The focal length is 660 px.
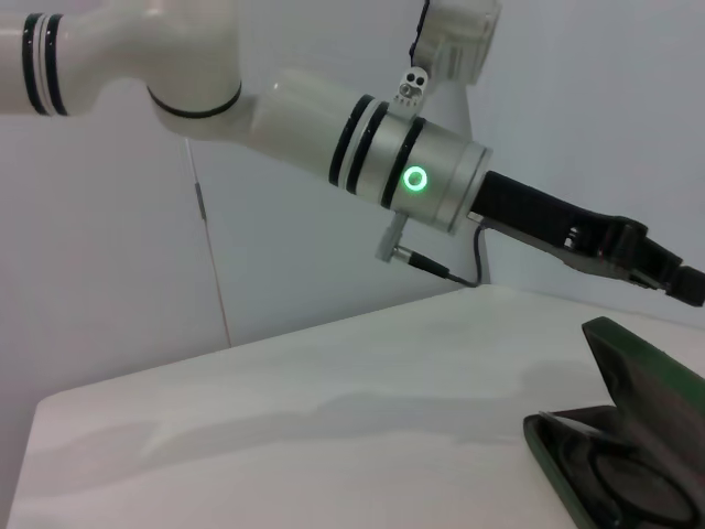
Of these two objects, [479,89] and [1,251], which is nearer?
[1,251]

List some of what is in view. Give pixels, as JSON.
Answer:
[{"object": "case", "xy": [649, 369]}, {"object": "glasses", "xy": [618, 486]}]

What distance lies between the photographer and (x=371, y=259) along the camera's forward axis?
909 mm

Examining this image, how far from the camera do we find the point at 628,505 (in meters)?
0.38

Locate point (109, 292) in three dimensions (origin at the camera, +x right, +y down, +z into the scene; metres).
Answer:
(-0.286, 0.030, 0.767)

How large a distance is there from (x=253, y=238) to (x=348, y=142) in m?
0.47

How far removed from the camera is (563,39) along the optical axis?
717 mm

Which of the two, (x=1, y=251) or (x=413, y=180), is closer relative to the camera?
(x=413, y=180)

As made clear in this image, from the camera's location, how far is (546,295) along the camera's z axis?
0.86 metres

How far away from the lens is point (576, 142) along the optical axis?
73.2cm

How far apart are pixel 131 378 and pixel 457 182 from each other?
52.5 cm

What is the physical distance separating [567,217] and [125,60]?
0.26 m

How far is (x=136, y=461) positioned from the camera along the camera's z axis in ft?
1.78

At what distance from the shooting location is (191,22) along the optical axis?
1.137 feet

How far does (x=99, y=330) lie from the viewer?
2.522ft

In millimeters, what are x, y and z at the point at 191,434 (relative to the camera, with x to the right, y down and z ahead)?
(-146, 146, 581)

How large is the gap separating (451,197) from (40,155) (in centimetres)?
52.2

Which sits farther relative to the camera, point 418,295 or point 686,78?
point 418,295
